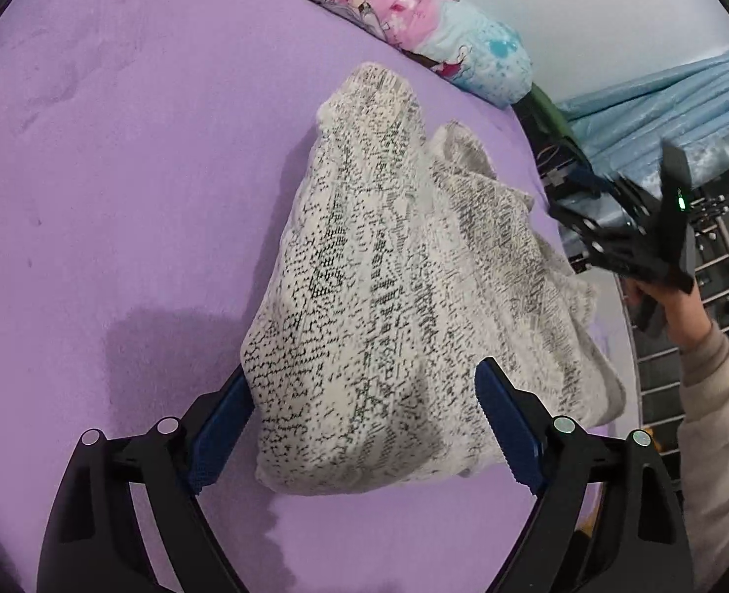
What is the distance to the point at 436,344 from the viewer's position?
0.153m

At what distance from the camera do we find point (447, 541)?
23.1 centimetres

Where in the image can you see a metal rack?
(716,287)

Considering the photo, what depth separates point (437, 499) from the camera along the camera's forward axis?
23.3 centimetres

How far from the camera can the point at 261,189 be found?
21.9 cm

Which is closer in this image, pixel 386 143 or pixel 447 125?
pixel 386 143

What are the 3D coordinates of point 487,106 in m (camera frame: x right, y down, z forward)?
(0.332, -0.508, 0.662)

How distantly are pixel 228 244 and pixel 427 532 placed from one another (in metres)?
0.296

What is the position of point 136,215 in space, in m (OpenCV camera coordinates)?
(-0.149, -0.052, 0.155)

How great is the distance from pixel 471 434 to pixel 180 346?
0.175 m

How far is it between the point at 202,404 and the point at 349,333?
0.066 metres

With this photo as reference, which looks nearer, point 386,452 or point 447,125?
point 386,452

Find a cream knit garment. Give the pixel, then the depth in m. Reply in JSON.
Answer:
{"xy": [381, 281], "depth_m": 0.145}

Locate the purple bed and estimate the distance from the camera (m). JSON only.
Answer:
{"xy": [123, 162], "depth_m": 0.157}

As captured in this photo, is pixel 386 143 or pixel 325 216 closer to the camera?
pixel 325 216

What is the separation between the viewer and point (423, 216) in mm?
191

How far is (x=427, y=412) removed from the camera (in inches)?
5.40

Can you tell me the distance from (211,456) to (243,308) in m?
0.125

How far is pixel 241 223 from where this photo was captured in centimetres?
20.1

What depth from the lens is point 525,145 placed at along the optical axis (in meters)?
0.707
